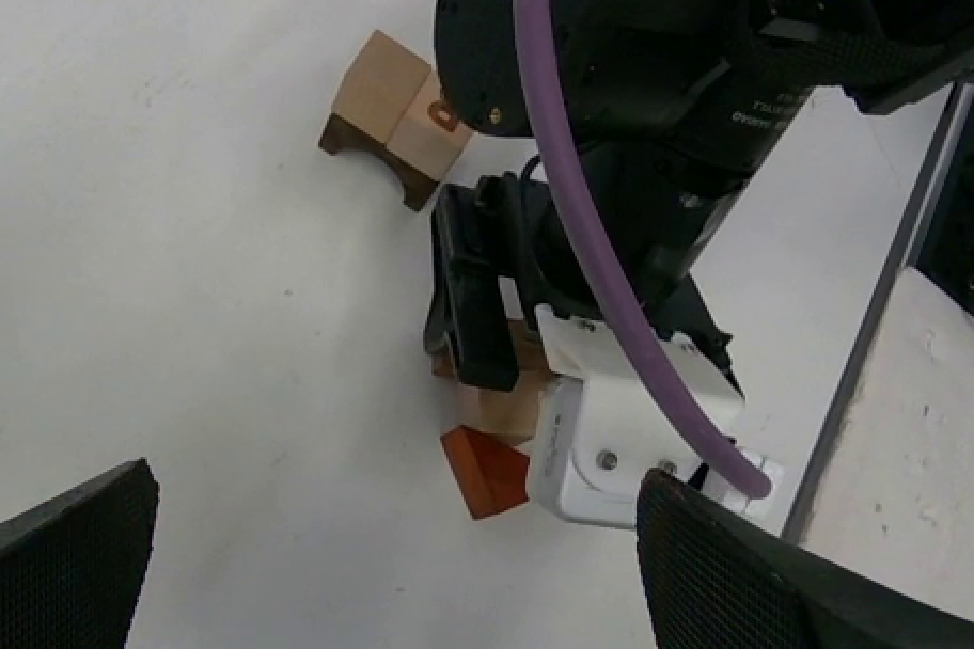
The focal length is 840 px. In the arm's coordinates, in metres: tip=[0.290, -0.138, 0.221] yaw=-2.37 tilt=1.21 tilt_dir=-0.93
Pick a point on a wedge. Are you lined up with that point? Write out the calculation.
Wedge: at (488, 472)
Spot straight below the gripper: (249, 575)
Error right in the picture ≈ 0.096 m
Error up in the picture ≈ 0.045 m
Picture right, in the arm's axes = (cos(yaw), sin(yaw)) = (cos(-2.37), sin(-2.37)) = (-0.717, -0.697)
Picture up, in the arm's axes = (-sin(yaw), cos(yaw)) = (0.697, -0.717)
Move = error right × picture right + error up × picture up = 0.096 × (-0.717, -0.697) + 0.045 × (0.697, -0.717) = (-0.037, -0.099) m
Goal = tip + move = (0.290, -0.138) + (-0.037, -0.099) = (0.253, -0.237) m
Length of the move = √((-0.037)² + (-0.099)²) = 0.106 m
Lined up (within 0.02 m)? 0.106 ≥ 0.02, so no
